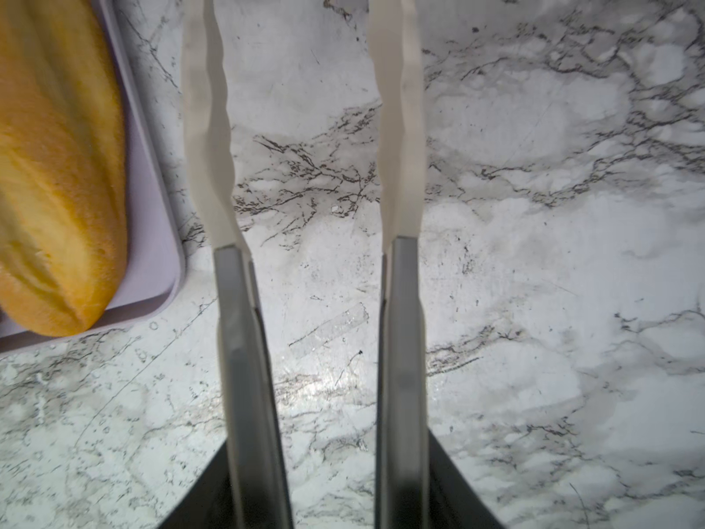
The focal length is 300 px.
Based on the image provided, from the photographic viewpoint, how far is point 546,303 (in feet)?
0.680

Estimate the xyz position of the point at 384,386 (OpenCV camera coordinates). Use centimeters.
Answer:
(0.7, 2.7, 7.2)

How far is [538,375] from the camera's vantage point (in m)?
0.215

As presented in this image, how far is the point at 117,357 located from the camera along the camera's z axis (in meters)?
0.199

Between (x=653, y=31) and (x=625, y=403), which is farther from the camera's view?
(x=625, y=403)

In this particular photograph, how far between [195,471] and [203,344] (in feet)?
0.304

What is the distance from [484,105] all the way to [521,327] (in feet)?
0.452

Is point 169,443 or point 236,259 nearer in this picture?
point 236,259

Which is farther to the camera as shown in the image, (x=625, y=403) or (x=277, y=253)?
(x=625, y=403)

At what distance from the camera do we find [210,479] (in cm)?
6.4

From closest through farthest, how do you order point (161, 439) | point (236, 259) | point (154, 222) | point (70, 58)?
1. point (236, 259)
2. point (70, 58)
3. point (154, 222)
4. point (161, 439)

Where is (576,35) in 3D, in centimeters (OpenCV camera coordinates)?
(13.3, -12.8, 18.2)

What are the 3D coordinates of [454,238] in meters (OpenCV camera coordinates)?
(0.065, -0.016, 0.197)

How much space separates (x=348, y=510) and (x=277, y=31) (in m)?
0.310

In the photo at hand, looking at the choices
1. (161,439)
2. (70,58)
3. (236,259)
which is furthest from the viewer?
(161,439)

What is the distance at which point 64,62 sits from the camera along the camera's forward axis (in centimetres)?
13.7

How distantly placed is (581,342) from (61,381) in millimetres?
363

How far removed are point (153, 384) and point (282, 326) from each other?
3.98 inches

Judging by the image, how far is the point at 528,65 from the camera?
18.3 centimetres

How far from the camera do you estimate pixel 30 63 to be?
12.6cm

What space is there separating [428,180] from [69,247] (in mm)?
206

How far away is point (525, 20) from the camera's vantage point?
0.179 meters

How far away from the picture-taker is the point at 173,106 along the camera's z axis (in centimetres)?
17.6
